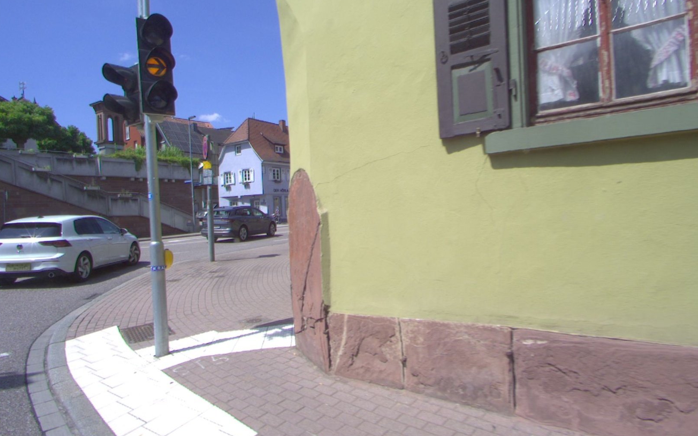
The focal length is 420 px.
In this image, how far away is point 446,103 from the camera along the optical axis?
2.84 meters

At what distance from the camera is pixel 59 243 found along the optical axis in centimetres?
910

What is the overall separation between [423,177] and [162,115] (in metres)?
2.77

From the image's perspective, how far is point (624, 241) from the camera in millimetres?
2349

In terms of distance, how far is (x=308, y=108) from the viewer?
11.9ft

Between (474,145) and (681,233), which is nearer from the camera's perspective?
(681,233)

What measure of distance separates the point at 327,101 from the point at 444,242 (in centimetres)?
148

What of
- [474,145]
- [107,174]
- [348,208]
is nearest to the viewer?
[474,145]

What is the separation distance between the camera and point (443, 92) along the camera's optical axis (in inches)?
112

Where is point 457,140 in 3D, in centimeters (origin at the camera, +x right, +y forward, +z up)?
(75, 288, 51)

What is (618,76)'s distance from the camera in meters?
2.47

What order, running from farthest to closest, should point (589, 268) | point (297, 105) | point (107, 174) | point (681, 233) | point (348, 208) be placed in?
1. point (107, 174)
2. point (297, 105)
3. point (348, 208)
4. point (589, 268)
5. point (681, 233)

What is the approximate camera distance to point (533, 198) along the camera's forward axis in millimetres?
2627

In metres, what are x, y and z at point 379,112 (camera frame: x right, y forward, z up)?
(0.24, 3.20, 0.77)

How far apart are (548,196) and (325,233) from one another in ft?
5.66

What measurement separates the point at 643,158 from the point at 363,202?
6.15 feet

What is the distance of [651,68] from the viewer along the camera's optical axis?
2414 mm

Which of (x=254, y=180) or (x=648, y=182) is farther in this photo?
(x=254, y=180)

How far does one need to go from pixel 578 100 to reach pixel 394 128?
1231 millimetres

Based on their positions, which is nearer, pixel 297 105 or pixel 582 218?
pixel 582 218

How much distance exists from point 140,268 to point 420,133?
34.8 ft

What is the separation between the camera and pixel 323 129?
3509 millimetres

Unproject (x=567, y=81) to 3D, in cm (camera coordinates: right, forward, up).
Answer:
(142, 268, 85)
